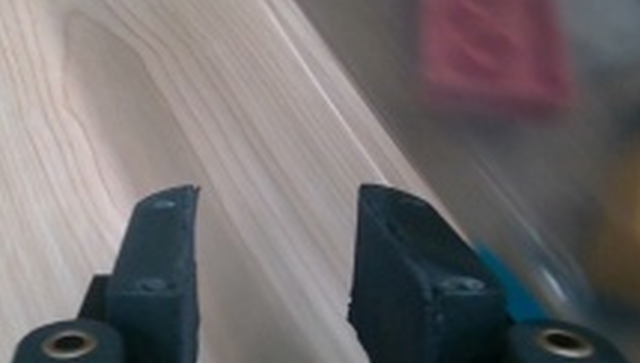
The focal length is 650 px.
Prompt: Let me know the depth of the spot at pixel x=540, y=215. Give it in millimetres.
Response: The camera is 154 millimetres from the spot at pixel x=540, y=215.

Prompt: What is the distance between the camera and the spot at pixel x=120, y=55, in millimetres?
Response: It's about 163 millimetres away.

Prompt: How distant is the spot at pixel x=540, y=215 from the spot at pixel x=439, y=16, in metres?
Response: Approximately 0.054 metres.

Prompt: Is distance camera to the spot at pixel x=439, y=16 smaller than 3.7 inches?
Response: no

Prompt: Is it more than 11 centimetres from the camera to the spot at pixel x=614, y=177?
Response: yes

